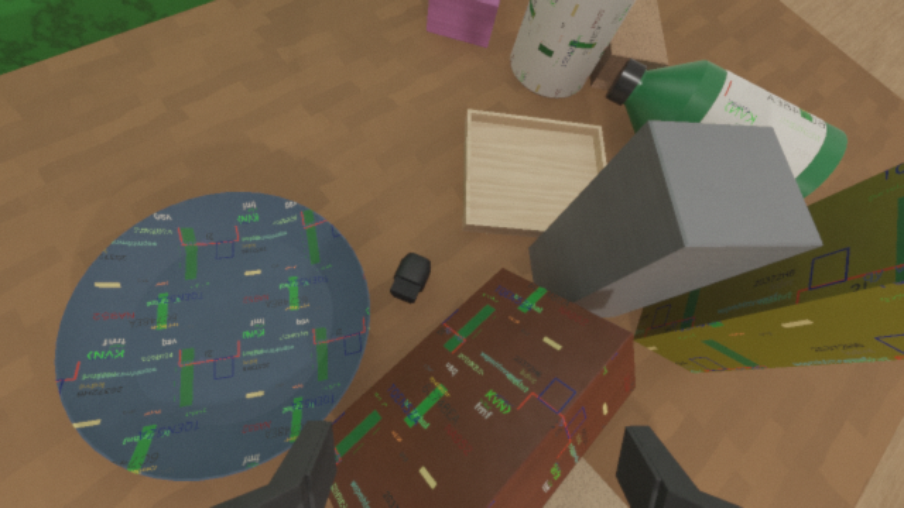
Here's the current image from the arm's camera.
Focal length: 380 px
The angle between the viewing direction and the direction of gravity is 22°.
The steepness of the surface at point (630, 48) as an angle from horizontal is 1°.
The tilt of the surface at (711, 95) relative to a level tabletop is 25°.
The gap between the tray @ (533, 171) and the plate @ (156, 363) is 7.2 cm.
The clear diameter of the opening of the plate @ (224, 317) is 14.8 cm.
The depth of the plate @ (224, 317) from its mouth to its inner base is 1.5 cm.
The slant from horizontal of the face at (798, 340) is 90°.
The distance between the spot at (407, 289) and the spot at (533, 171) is 13.3 cm.
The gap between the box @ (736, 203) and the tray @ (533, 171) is 0.4 cm.
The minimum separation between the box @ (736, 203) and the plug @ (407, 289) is 6.9 cm.
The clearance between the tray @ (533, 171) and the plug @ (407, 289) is 3.6 cm.
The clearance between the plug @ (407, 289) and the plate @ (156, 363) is 1.2 cm.
